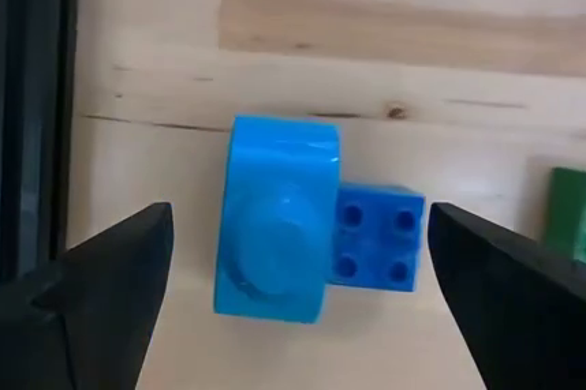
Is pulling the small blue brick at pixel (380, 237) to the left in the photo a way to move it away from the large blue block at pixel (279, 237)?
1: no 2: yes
1
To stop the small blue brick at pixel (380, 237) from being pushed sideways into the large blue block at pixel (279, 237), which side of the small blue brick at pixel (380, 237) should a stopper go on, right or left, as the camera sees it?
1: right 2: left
2
